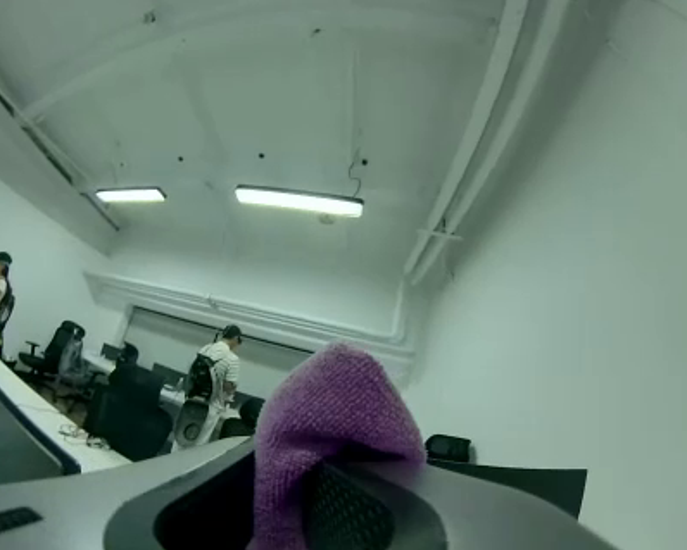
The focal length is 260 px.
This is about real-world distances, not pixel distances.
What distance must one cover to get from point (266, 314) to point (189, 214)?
87.44 inches

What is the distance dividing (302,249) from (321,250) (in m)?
0.285

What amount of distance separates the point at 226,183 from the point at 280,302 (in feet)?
5.781

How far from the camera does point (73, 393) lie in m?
2.193

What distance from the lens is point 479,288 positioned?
89.04 inches

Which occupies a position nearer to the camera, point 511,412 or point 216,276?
point 511,412

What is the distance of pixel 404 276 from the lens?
3323 millimetres

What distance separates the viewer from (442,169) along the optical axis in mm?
2527

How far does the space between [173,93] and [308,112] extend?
1.367 m

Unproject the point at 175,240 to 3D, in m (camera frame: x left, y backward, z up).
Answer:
(2.865, -3.916, 0.684)

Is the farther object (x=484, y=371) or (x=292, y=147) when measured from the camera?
(x=292, y=147)

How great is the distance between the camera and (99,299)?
11.661ft

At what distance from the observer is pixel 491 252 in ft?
7.117

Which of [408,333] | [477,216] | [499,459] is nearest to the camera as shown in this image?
[499,459]

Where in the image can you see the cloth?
(327, 411)

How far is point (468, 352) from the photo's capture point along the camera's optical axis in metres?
2.166

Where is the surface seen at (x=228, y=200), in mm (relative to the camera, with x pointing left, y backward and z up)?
(1547, -3361, 1076)

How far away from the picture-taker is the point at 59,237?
2755 millimetres
